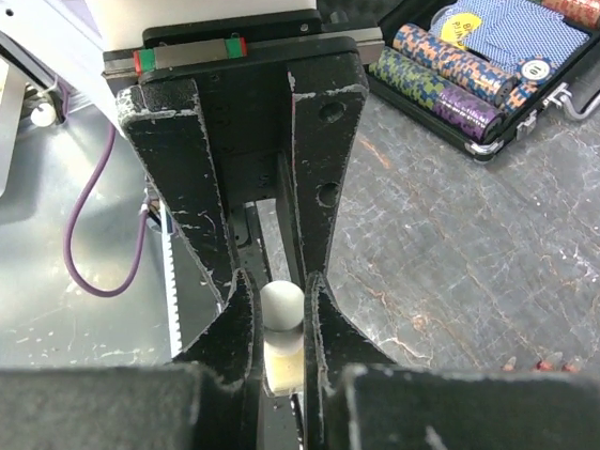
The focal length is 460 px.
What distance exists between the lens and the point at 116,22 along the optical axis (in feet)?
0.40

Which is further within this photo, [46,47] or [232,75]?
[46,47]

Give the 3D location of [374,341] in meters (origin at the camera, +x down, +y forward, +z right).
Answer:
(0.116, 0.461, 0.074)

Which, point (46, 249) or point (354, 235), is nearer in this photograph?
point (354, 235)

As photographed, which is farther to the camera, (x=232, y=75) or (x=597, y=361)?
(x=597, y=361)

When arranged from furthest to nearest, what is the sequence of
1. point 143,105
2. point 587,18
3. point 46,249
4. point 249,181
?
point 46,249 → point 587,18 → point 249,181 → point 143,105

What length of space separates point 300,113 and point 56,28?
1.220 feet

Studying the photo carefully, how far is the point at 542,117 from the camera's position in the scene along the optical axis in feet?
1.68

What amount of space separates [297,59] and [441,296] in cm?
38.2

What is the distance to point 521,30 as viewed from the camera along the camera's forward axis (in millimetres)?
534

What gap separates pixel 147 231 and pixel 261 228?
0.539 feet

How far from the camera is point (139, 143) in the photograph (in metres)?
0.12

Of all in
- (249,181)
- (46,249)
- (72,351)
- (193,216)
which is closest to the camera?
(193,216)

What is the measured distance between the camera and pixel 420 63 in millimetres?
551

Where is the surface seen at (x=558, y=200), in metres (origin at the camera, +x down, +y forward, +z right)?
(-0.025, 0.468, 0.261)

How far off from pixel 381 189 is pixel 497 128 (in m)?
0.14

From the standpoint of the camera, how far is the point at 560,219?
459 millimetres

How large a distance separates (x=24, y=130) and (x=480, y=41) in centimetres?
72.8

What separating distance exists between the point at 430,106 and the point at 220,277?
16.81 inches

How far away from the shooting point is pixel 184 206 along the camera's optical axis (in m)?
0.14

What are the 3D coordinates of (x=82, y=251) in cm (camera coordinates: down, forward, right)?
(3.7, 62.7, -29.8)

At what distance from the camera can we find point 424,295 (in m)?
0.47

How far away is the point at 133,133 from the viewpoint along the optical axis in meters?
0.12
